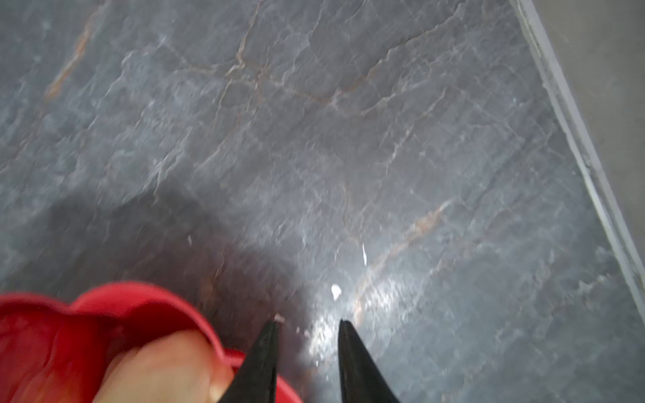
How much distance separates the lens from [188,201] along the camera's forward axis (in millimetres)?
164

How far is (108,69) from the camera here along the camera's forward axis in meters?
0.154

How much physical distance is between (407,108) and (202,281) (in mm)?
188

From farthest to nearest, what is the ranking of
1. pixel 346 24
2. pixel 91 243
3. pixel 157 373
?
pixel 91 243, pixel 346 24, pixel 157 373

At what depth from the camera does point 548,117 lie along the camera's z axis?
151 mm

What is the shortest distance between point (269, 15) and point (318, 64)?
4.3 cm

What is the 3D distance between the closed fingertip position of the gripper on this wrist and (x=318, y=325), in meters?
0.088

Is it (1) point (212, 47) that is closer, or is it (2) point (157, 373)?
(2) point (157, 373)

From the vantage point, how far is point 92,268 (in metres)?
0.172

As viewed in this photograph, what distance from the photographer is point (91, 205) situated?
16.6cm

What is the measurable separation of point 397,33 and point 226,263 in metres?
0.190

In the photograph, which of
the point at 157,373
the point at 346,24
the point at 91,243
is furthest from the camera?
the point at 91,243

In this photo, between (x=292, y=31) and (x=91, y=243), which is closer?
(x=292, y=31)

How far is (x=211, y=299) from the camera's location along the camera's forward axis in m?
0.172

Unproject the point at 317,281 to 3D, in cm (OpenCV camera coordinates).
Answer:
(0.6, 5.6, 16.9)

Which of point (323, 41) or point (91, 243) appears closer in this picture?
point (323, 41)

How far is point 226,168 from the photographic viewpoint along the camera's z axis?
0.161 meters

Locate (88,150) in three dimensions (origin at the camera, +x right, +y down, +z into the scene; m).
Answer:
(-0.157, -0.034, 0.161)

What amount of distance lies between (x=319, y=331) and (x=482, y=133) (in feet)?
0.578

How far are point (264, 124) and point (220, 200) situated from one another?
0.060 meters

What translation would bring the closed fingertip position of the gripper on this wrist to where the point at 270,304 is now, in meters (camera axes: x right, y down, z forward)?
(-0.028, 0.023, 0.077)

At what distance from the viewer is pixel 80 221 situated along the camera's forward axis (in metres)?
0.168

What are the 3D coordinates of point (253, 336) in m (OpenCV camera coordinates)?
(-0.043, 0.098, 0.175)

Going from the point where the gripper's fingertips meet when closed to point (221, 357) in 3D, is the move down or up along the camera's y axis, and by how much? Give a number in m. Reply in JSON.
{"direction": "down", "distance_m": 0.028}

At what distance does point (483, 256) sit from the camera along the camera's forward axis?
0.535 feet

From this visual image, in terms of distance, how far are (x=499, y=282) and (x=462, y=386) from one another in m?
0.082

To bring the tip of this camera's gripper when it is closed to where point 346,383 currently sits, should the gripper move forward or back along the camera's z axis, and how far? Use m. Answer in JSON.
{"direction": "back", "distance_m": 0.020}
